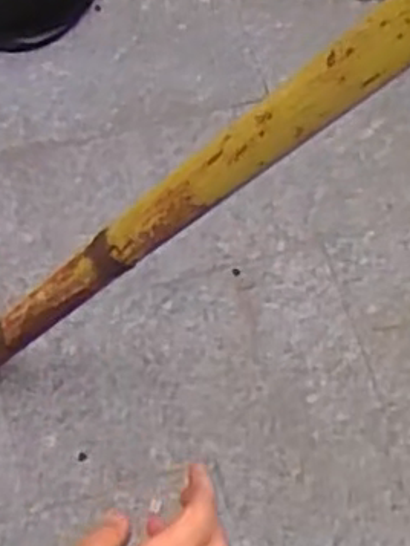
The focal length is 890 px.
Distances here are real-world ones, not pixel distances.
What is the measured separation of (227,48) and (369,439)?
0.763 meters

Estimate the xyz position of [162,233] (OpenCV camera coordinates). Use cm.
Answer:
(-4.7, -4.5, 100.1)

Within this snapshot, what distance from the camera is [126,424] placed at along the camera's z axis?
1.483 meters

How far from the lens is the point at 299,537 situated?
4.768ft

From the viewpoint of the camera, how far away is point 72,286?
1.159 meters

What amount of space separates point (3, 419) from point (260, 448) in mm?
417

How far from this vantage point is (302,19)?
1691mm

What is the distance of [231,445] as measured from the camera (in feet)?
4.856

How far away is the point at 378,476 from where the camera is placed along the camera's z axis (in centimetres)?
148.8

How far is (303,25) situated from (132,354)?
2.323 feet

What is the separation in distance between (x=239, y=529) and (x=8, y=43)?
38.05 inches

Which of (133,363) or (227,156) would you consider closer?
(227,156)

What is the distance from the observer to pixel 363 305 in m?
1.562

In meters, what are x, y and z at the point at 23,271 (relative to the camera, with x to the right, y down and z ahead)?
(-0.315, -0.003, 1.546)

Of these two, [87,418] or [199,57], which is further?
[199,57]

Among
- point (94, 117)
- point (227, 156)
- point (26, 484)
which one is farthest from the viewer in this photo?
point (94, 117)

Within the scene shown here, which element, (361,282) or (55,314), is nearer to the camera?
(55,314)

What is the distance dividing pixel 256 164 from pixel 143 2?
98.1 cm

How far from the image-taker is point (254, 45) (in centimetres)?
170.3

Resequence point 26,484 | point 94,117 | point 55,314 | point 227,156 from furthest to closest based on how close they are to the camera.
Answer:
point 94,117
point 26,484
point 55,314
point 227,156

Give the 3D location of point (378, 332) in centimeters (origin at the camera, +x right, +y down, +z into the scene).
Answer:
(29.2, 9.8, 155.2)

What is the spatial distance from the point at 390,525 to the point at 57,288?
2.186ft

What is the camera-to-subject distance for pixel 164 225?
0.987 meters
